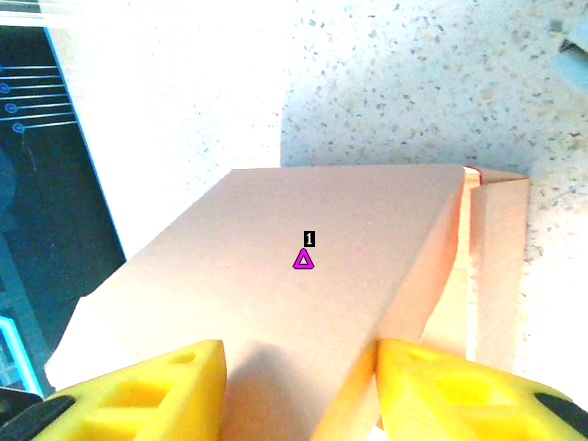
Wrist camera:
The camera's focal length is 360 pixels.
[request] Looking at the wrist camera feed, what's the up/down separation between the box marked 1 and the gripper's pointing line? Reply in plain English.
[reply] 0.7 centimetres up in the tool frame.
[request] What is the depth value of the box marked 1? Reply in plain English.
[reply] Estimated at 12.4 centimetres.
